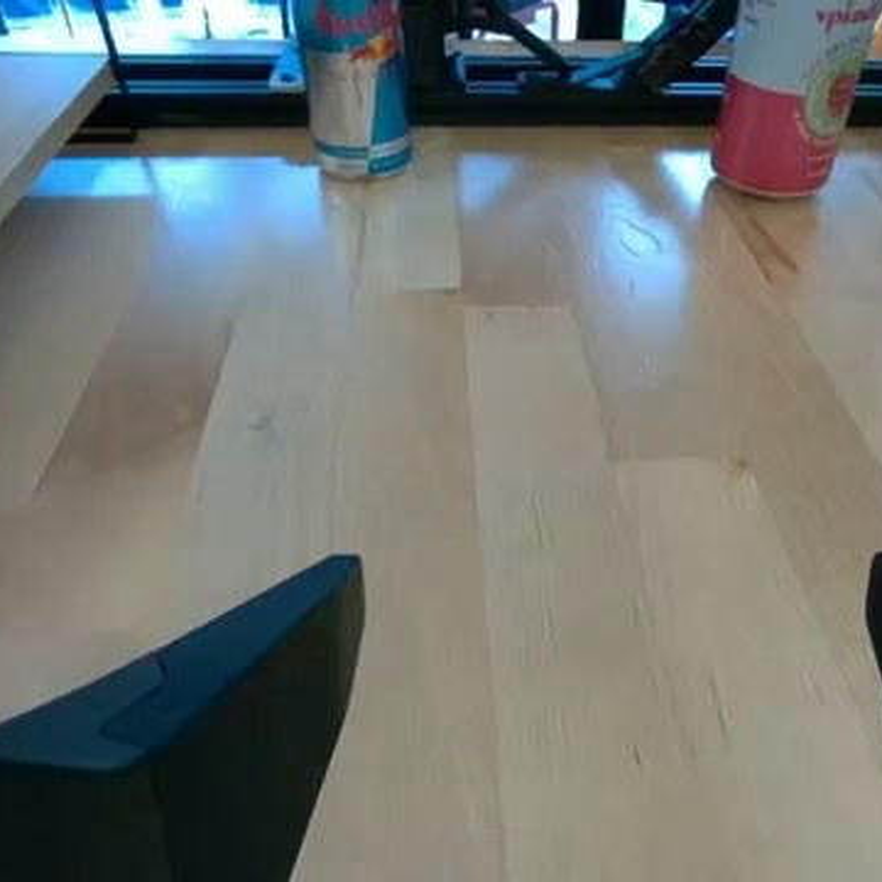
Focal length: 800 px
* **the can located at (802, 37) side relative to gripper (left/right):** right
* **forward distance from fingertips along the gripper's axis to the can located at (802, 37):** 12.3 inches
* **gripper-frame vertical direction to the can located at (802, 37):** up
